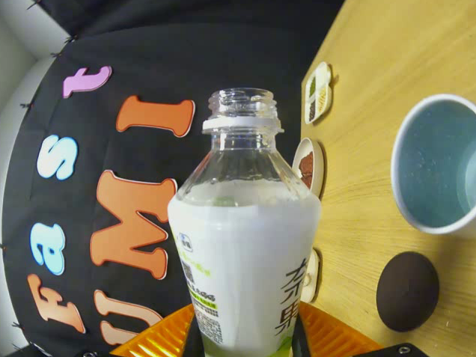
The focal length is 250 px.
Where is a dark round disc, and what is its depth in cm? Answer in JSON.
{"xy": [408, 285], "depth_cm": 17.4}
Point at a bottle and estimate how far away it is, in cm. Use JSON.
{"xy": [242, 209], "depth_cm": 7.5}
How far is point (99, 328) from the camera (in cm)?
65.6
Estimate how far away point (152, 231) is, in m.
0.68
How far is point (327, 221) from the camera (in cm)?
41.5
